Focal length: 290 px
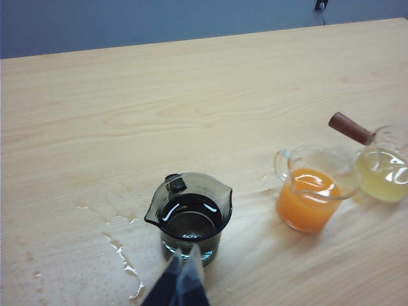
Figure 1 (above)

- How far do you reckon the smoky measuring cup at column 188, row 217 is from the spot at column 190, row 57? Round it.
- The direct distance between the smoky measuring cup at column 188, row 217 and the spot at column 190, row 57 works out to 33 centimeters.
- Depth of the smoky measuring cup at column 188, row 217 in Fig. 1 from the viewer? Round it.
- From the lens, the smoky measuring cup at column 188, row 217 in Fig. 1 is about 24 centimeters away.
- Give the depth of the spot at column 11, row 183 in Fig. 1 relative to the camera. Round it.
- Looking through the camera, the spot at column 11, row 183 in Fig. 1 is about 28 centimeters away.
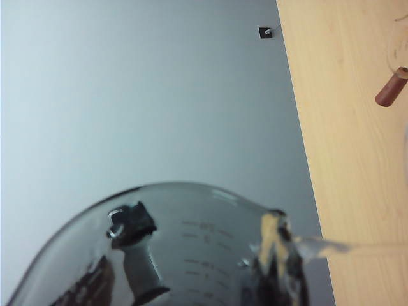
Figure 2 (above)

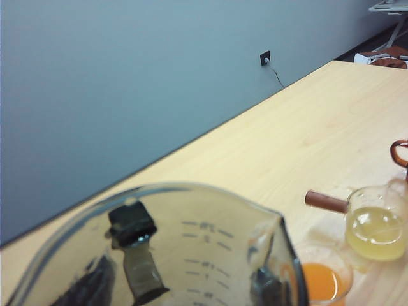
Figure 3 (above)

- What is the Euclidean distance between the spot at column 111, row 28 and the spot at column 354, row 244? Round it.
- As the crow flies, the spot at column 111, row 28 to the spot at column 354, row 244 is 140 centimeters.
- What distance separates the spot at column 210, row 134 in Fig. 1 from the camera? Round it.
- The depth of the spot at column 210, row 134 in Fig. 1 is 35 centimeters.
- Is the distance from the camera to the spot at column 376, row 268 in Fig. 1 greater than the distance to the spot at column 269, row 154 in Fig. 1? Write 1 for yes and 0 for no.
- 0
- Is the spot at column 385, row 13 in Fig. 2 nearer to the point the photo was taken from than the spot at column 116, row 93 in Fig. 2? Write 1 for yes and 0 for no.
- 1
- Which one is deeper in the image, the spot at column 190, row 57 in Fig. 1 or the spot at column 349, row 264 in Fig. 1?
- Of the spot at column 349, row 264 in Fig. 1 and the spot at column 190, row 57 in Fig. 1, the one with the larger depth is the spot at column 190, row 57 in Fig. 1.
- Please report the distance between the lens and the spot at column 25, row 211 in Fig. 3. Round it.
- From the lens, the spot at column 25, row 211 in Fig. 3 is about 153 centimeters away.
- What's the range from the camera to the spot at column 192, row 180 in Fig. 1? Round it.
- The distance between the camera and the spot at column 192, row 180 in Fig. 1 comes out to 24 centimeters.
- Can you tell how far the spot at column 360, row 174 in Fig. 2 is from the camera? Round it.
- The z-distance from the camera to the spot at column 360, row 174 in Fig. 2 is 45 centimeters.
